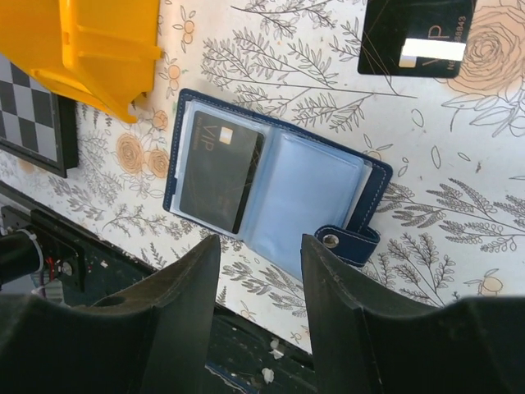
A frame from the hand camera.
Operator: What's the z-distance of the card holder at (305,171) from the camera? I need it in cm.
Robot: around 21.2 cm
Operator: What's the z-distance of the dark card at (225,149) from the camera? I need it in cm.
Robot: around 22.8 cm
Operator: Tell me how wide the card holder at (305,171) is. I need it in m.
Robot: around 0.097 m
